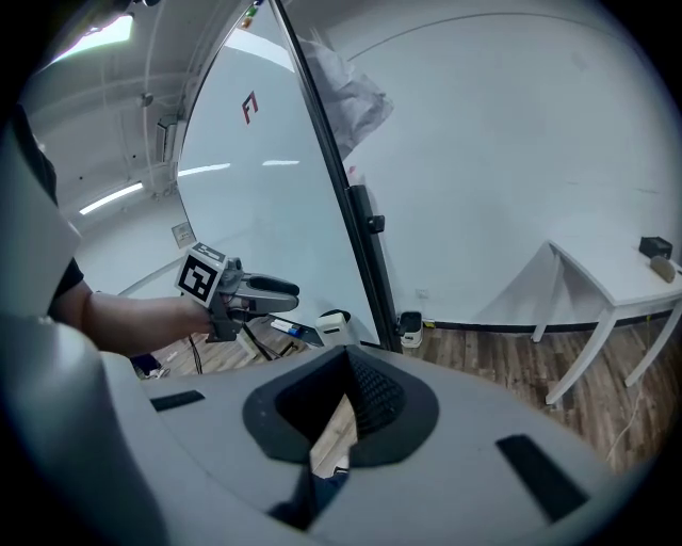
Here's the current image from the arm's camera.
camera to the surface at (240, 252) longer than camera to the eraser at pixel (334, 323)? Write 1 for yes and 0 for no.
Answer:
1
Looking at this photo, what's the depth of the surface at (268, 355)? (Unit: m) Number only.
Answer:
1.296
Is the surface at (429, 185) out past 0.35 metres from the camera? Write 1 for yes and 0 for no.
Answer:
1
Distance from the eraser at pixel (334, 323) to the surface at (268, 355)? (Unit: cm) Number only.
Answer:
139.8
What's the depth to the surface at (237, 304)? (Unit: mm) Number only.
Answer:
221
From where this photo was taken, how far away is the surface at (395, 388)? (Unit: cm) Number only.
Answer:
6.2
